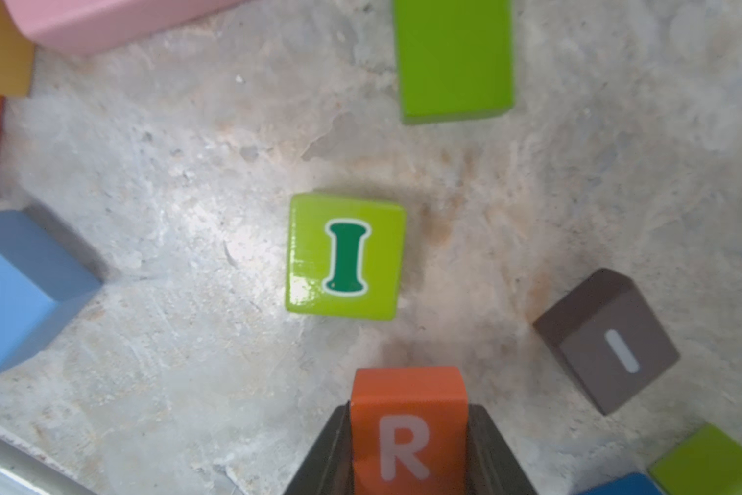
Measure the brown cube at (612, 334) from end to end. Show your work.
Real size ≈ 3.0 cm
Opposite edges: (567, 371), (649, 306)
Size in pixels = √((649 - 567)² + (371 - 306)²) = 105 px
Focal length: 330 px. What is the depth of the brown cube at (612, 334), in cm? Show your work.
Depth = focal length × real size / size in pixels = 330 × 3.0 / 105 = 9.4 cm
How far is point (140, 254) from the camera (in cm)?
10.1
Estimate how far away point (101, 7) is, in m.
0.078
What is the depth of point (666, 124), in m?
0.105
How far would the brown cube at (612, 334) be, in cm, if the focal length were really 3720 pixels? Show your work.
Depth = focal length × real size / size in pixels = 3720 × 3.0 / 105 = 106.3 cm
